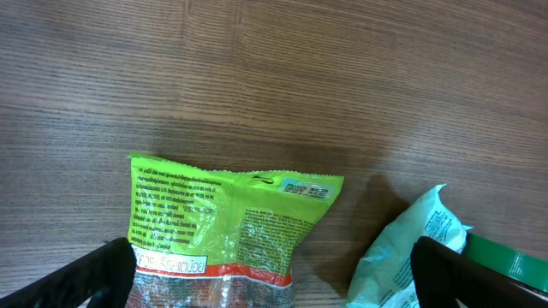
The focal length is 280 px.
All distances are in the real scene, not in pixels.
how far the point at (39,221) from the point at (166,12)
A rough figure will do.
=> 164 mm.
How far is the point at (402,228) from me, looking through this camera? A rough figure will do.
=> 223 mm.
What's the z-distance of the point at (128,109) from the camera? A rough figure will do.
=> 190 mm.
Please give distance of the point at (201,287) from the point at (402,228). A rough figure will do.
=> 159 mm.
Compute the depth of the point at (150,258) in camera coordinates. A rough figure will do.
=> 170 mm.
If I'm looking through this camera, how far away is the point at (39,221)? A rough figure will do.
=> 180 mm.
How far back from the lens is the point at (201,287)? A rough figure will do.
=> 178 mm.
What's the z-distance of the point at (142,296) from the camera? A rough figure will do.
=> 173 mm.
